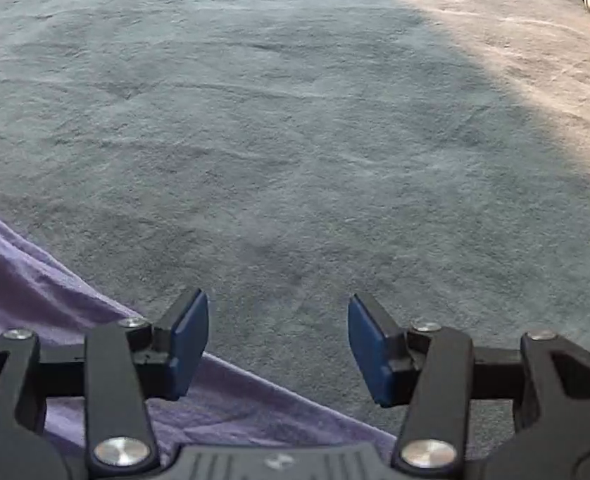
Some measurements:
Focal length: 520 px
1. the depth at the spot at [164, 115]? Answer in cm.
The spot at [164, 115] sits about 29.3 centimetres away.
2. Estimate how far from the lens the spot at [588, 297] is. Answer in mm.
Somewhere near 192 millimetres.
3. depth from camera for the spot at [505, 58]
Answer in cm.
It's 31.2 centimetres away.
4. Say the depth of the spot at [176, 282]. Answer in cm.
Estimated at 21.4 centimetres.
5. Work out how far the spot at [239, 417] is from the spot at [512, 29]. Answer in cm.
It's about 32.2 centimetres.
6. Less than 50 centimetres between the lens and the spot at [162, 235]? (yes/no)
yes
